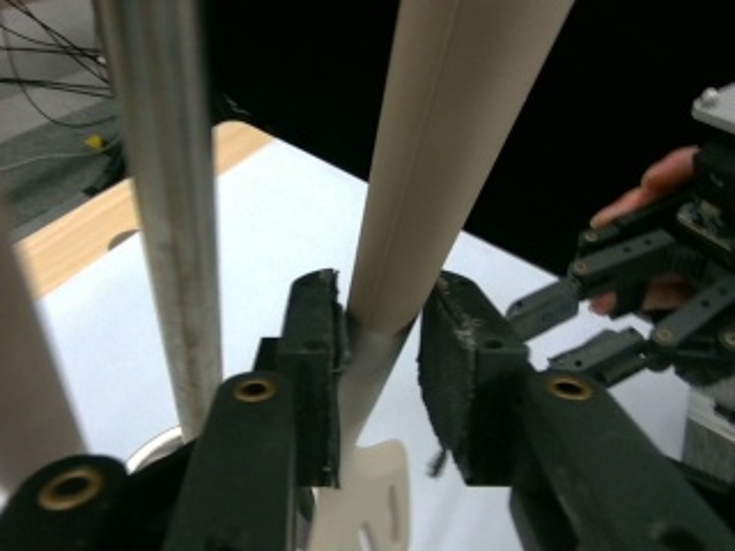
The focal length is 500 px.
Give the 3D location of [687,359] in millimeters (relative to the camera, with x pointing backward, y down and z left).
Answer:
(-204, 33, -127)

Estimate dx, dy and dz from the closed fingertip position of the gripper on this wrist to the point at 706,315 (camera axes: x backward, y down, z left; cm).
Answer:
(-9.3, 0.9, -13.3)

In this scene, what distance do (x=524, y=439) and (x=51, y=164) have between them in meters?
1.682

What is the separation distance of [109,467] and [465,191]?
0.195 ft

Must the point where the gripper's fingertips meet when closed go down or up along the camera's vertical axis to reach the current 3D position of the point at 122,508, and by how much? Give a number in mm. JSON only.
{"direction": "down", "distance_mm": 19}

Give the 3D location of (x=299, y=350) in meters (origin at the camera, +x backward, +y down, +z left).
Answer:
(-0.079, 0.012, 0.011)

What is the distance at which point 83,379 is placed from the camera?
1.169 ft

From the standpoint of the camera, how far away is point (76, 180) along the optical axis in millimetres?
1391

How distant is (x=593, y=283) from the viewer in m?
0.240

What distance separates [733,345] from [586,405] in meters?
0.171

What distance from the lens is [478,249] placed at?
0.531 m

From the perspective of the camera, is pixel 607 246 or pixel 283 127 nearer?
pixel 607 246

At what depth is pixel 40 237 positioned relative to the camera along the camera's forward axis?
459mm

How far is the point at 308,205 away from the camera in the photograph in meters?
0.530

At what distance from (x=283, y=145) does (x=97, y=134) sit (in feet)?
4.097

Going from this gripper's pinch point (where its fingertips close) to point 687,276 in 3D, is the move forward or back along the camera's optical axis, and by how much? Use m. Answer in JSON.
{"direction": "forward", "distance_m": 0.131}

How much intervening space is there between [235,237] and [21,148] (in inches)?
53.65

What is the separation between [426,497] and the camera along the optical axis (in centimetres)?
35.4

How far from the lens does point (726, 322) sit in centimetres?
20.7

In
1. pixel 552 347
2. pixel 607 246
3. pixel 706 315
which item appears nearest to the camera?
pixel 706 315

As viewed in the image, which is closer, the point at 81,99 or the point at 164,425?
the point at 164,425

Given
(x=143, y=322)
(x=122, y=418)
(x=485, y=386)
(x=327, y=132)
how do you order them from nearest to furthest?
(x=485, y=386)
(x=122, y=418)
(x=143, y=322)
(x=327, y=132)

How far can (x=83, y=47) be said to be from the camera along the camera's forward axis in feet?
5.357

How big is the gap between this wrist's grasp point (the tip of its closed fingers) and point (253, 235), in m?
0.394

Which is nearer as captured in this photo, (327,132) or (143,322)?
(143,322)

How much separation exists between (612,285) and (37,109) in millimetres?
1850

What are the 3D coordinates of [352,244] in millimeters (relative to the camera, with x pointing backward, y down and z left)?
(-503, -31, 16)
